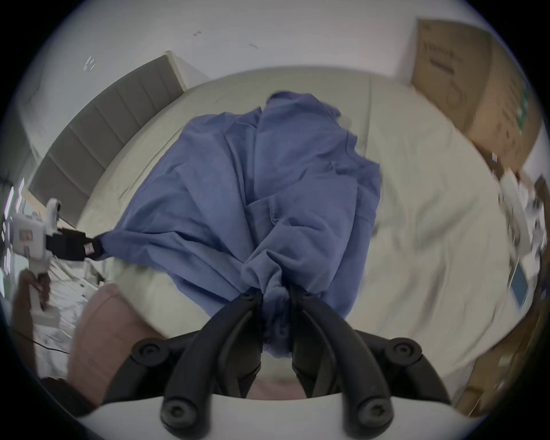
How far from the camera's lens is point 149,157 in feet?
1.15

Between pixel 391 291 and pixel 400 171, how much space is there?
0.18 meters

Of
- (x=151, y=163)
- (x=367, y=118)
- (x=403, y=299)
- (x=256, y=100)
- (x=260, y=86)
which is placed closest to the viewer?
(x=403, y=299)

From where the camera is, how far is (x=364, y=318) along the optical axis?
126 millimetres

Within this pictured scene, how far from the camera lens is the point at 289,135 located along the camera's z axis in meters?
0.22

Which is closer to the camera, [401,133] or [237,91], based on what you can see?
[401,133]

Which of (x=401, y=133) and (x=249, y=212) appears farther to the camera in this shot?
(x=401, y=133)

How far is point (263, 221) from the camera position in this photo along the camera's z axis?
0.17 meters

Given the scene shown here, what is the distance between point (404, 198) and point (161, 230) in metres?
0.35

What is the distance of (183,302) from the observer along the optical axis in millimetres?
164

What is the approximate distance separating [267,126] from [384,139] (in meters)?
0.21

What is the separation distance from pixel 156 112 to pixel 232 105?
2.464ft

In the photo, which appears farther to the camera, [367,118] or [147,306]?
[367,118]

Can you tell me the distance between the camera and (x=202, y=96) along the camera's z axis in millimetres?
538

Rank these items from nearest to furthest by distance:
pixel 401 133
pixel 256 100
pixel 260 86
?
1. pixel 401 133
2. pixel 256 100
3. pixel 260 86

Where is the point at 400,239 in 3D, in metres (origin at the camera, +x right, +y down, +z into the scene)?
(0.146, 0.023, 0.153)

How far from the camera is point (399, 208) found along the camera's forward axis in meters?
0.17

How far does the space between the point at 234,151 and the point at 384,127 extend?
0.986ft

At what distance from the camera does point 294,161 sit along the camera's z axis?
20.7 cm

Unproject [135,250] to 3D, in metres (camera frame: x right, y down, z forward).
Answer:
(-0.220, 0.047, 0.192)

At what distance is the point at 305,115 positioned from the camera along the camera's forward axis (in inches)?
8.91

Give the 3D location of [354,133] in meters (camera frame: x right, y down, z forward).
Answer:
(0.142, -0.155, 0.244)

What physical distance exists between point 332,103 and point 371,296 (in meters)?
0.40
